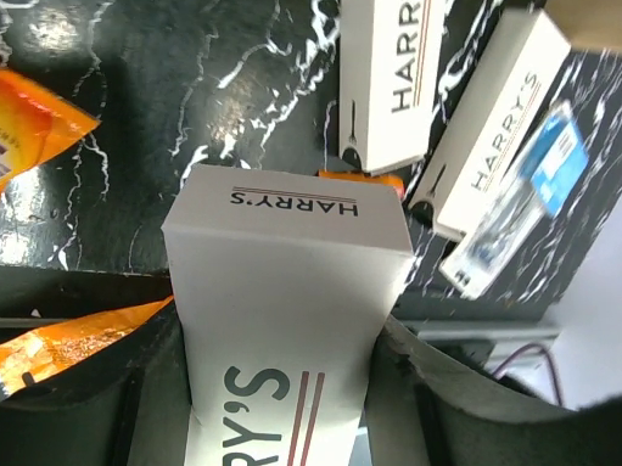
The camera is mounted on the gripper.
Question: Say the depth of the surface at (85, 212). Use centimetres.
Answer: 24.4

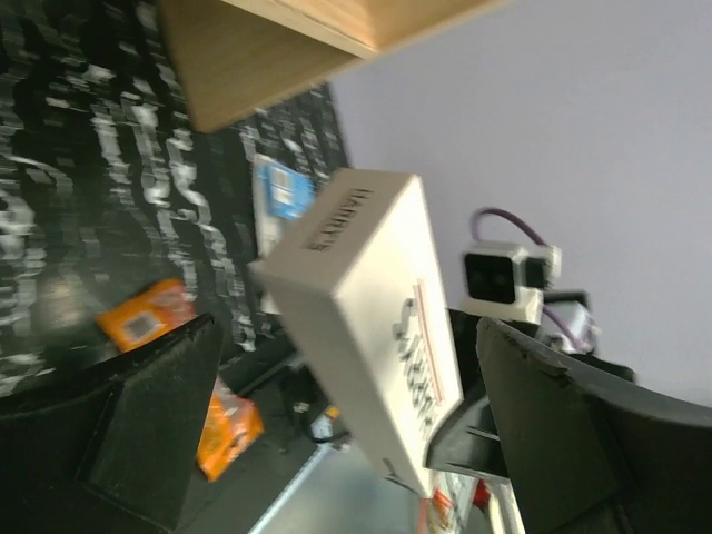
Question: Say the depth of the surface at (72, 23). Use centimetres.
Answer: 35.5

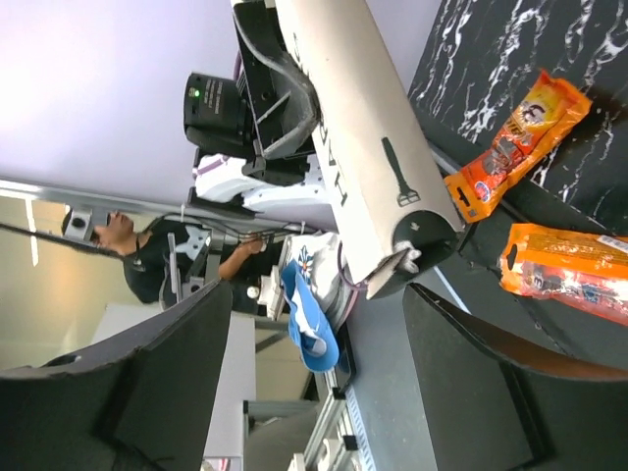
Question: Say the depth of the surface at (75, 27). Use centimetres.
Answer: 63.1

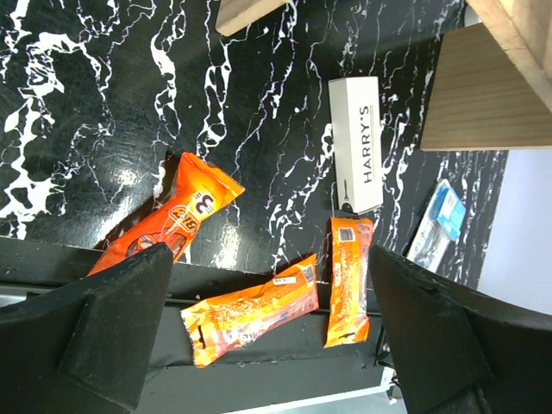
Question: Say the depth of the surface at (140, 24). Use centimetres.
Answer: 28.3

